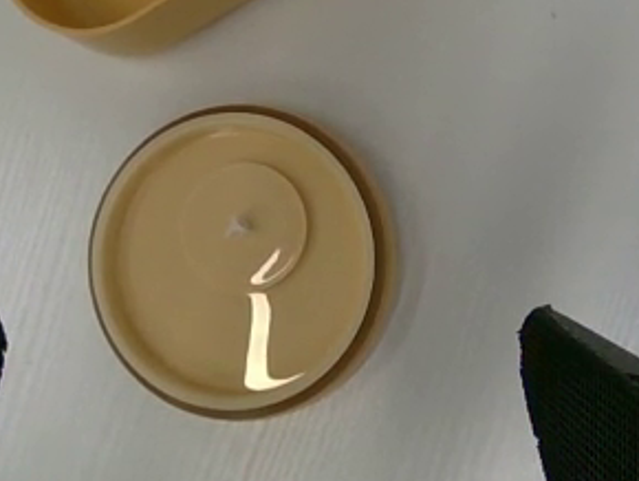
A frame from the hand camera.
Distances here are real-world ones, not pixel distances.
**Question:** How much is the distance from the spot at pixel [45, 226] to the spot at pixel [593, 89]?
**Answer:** 20.8 cm

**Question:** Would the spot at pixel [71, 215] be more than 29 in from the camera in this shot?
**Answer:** no

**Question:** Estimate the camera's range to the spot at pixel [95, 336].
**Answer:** 32.5 cm

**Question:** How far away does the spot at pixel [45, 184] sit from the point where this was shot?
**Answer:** 33.4 cm

